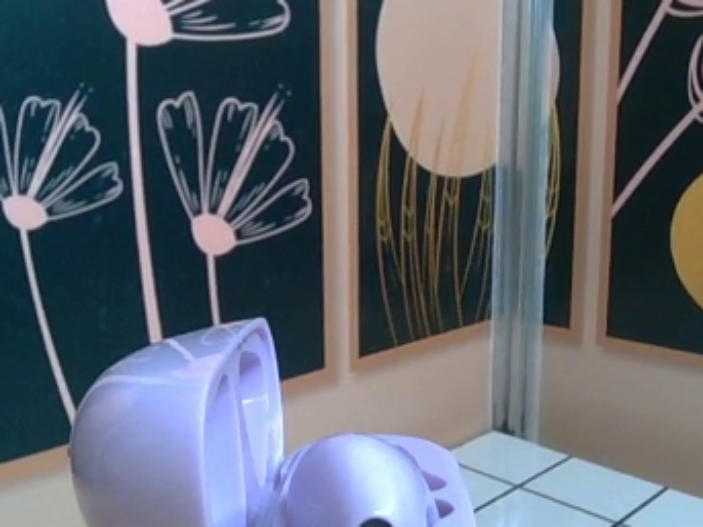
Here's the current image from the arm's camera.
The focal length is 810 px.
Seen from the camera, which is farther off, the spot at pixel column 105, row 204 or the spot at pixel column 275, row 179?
the spot at pixel column 275, row 179

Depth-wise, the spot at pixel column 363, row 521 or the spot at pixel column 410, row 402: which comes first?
the spot at pixel column 363, row 521

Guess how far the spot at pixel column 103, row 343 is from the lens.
22.7 inches

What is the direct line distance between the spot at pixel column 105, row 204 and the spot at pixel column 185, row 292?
3.7 inches

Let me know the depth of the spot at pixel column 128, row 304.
23.2 inches

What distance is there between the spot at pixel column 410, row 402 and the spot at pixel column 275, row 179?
11.4 inches

